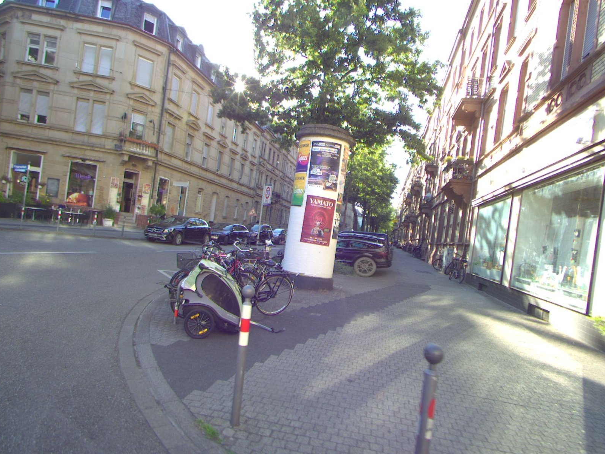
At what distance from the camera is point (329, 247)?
32.5ft

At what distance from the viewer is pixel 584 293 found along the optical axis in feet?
23.1

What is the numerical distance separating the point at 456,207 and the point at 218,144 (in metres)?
23.0

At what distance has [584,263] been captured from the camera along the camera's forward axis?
8.49 m

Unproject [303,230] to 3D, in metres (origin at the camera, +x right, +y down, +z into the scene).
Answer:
(0.04, 0.11, 9.75)

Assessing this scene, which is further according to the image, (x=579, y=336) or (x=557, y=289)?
(x=557, y=289)

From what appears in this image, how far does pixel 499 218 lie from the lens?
14885mm

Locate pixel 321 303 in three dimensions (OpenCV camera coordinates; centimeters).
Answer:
(41, 163, 819)

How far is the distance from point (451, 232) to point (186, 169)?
20.5 meters

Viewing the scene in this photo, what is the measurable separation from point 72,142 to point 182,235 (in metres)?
11.0

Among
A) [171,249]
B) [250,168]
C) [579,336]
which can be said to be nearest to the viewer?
[579,336]

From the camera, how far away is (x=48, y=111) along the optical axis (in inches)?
943

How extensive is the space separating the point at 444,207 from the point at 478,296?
14.8 meters

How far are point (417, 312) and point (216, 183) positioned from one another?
29.7 metres

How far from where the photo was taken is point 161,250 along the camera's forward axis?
15.7m

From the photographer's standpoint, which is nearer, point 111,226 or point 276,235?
point 111,226

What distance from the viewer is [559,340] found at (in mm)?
6602

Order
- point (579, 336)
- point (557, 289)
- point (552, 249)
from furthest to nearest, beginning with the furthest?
point (552, 249) > point (557, 289) > point (579, 336)

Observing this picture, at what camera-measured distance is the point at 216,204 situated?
36664 millimetres

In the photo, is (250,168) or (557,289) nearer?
(557,289)

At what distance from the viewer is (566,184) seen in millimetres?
9610

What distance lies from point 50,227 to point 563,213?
2208 centimetres

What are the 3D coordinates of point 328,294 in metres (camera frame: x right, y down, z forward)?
(0.67, 1.67, 9.54)
